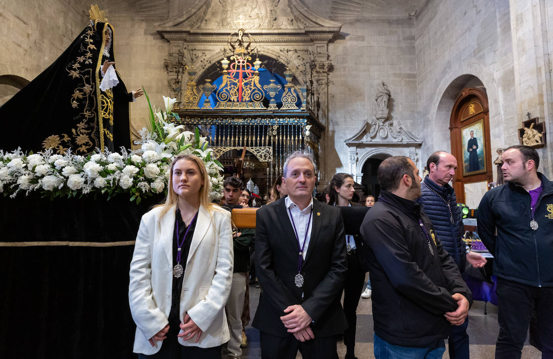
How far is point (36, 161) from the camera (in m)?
2.186
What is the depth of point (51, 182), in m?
2.111
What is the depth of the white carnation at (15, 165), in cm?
215.8
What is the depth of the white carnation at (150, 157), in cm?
219.1
